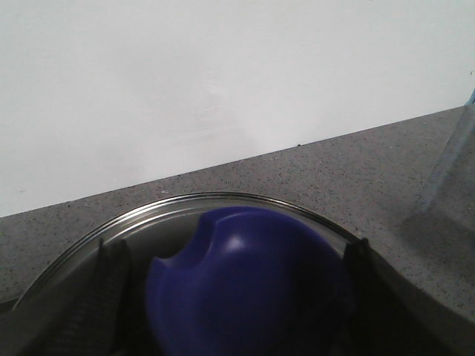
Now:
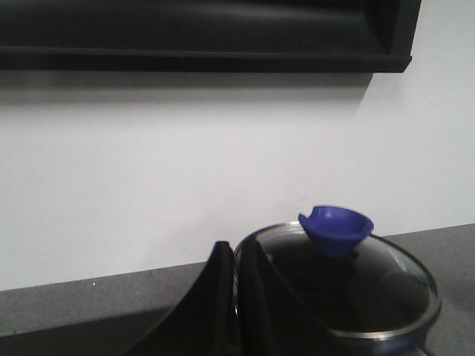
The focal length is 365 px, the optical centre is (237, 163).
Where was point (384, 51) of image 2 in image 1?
out of view
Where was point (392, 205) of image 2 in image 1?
[338, 102]
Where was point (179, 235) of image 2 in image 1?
[3, 173]
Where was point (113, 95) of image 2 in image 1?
out of view
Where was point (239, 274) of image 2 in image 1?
on the gripper
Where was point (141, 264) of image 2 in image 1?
out of view
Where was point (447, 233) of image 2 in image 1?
[396, 132]
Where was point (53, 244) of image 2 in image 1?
out of view
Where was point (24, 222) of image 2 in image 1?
out of view
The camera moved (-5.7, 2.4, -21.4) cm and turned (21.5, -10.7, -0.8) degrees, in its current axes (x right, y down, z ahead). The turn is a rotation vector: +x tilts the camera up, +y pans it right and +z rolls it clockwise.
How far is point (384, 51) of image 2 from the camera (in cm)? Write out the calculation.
Match in image 1: out of view, so can't triangulate
Estimated depth ≈ 50.4 cm
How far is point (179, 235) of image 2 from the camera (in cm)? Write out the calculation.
Match in image 1: (3, 173)
Lens distortion: small
Corrected for the turn = (3, 173) rotated by (-21.5, 10.7, 0.8) degrees = (75, 308)
Disparity in x = 75 − 179 = -104 px
Pixels from centre = 75 − 237 = -162 px
Depth = (focal length × move right − pixels from centre × move ahead) / disparity = (365 × (-5.7) − (-162) × (-21.4)) / (-104) = (-2080.5 − 3466.8) / (-104) = -5547.3 / (-104) = 53.3 cm
